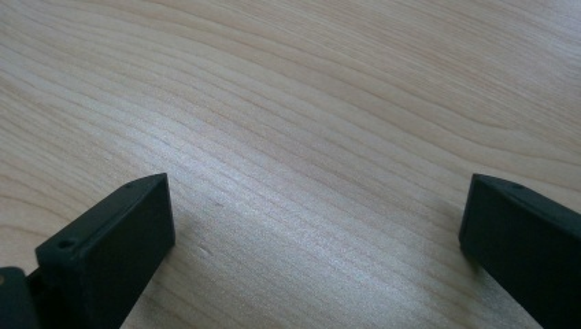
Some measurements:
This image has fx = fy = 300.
| how much farther the spot at (474, 84) is than the spot at (241, 192) | 21 millimeters. |
| 3D distance between the spot at (145, 291) and the spot at (154, 225) | 31 millimeters. |
| distance from camera to the spot at (145, 291) | 89 millimeters. |
| depth reading for the spot at (154, 225) | 71 millimeters. |
| the spot at (217, 165) distance from lens | 108 millimeters. |
| Distance (the spot at (217, 165), the spot at (241, 192)) | 14 millimeters. |
| the spot at (474, 84) ↔ the spot at (296, 150) distance | 82 millimeters. |
| the spot at (296, 150) depth | 111 millimeters. |
